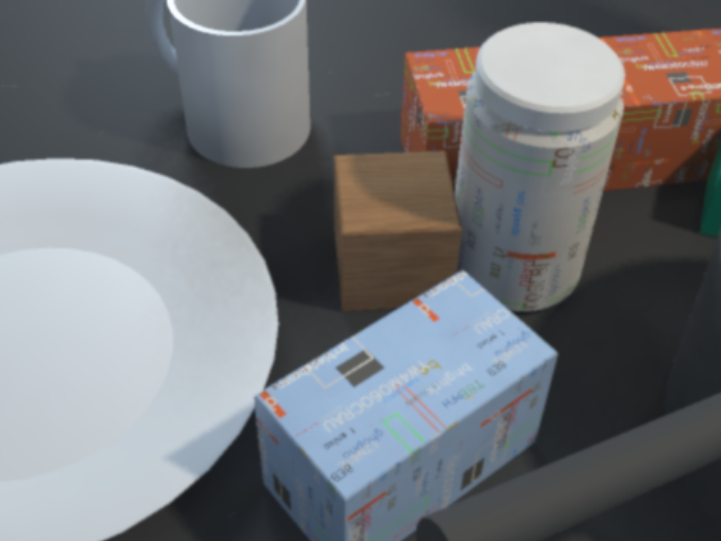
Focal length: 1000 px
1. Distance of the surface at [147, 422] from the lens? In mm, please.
About 497 mm
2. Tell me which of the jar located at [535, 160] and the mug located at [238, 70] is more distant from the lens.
The mug
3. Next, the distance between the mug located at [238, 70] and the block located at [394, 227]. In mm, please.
About 144 mm
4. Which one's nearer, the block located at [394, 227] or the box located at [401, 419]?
The box
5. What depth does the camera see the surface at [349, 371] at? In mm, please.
About 435 mm
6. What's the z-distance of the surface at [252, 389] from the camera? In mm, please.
About 492 mm
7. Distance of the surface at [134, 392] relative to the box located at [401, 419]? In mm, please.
About 161 mm
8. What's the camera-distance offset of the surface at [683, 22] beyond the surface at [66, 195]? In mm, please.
About 160 mm
